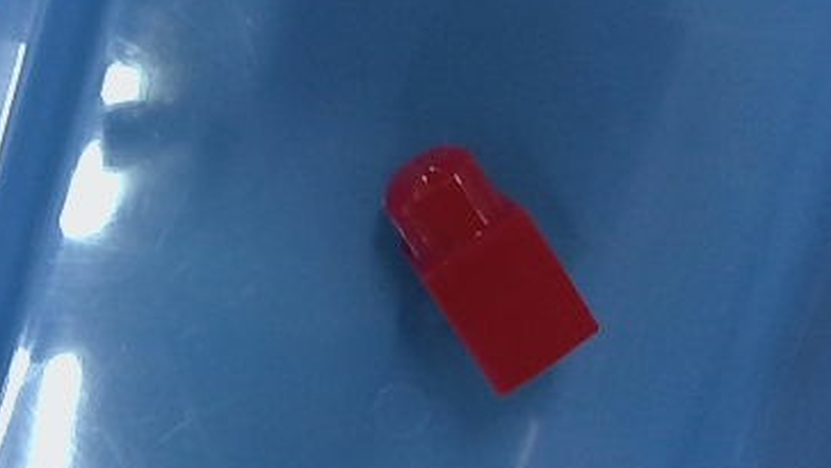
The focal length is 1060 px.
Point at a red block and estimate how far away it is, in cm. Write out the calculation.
Location: (491, 272)
Endpoints: (415, 157), (553, 365)
Span in pixels = √((553 - 415)² + (365 - 157)²) = 250 px
Actual span ≈ 5.9 cm
Distance from the camera = focal length × actual span / span in pixels = 1060 × 5.9 / 250 = 25.0 cm
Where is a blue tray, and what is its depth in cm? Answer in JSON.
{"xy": [17, 165], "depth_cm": 24.6}
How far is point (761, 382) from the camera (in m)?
0.293
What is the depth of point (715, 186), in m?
0.284
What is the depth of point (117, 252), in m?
0.270
